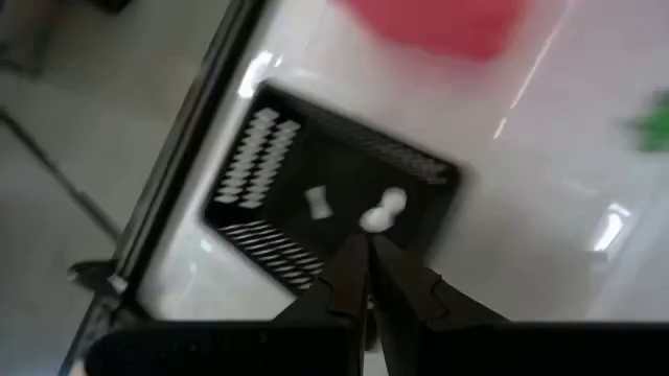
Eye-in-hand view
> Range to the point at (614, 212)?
Its depth is about 0.19 m.
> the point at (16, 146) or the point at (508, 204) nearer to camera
It's the point at (508, 204).
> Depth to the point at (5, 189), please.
Roughly 2.17 m from the viewpoint.
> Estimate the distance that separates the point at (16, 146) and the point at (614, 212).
I'd say 3.01 m.
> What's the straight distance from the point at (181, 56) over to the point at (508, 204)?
1.76 m
